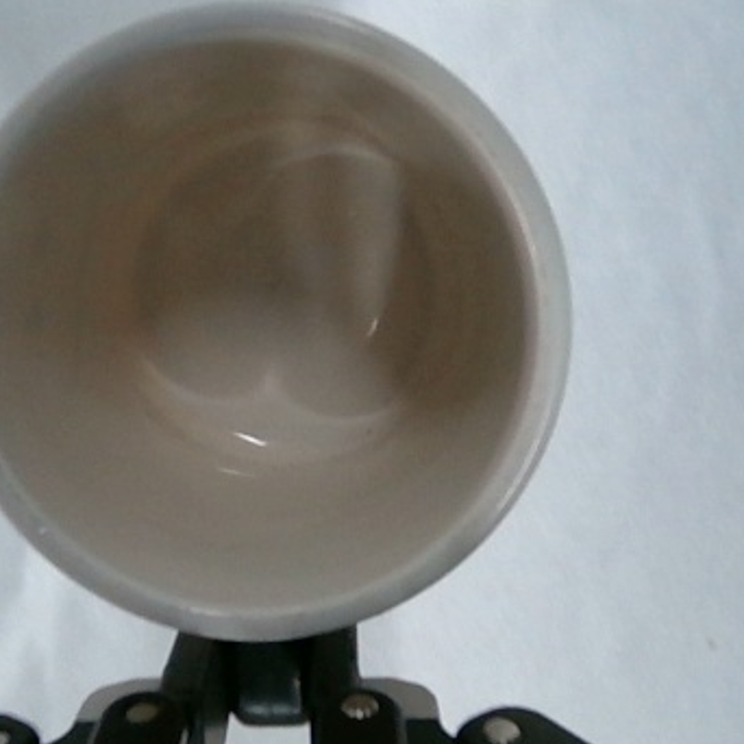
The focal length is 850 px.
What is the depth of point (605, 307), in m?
0.303
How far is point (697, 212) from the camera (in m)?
0.300
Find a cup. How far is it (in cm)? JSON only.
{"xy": [251, 316], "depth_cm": 20.3}
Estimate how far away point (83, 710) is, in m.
0.125
